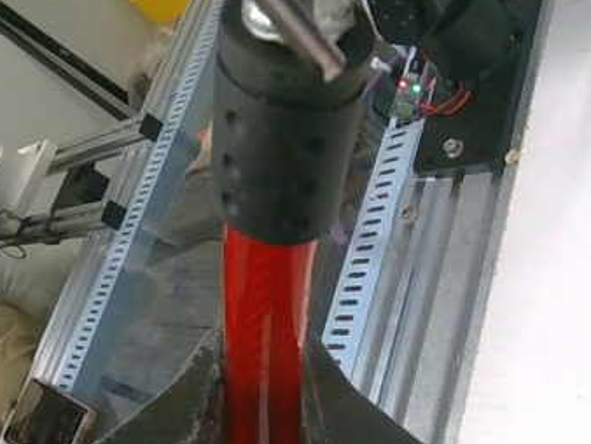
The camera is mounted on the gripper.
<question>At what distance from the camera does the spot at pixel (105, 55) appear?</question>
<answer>106.2 inches</answer>
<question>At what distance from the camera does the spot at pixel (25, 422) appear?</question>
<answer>28.1 inches</answer>
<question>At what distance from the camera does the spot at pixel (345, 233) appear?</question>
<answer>20.9 inches</answer>
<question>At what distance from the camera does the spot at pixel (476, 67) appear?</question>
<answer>19.1 inches</answer>
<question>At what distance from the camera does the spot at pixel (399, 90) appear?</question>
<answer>22.3 inches</answer>
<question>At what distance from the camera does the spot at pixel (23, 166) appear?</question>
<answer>39.7 inches</answer>
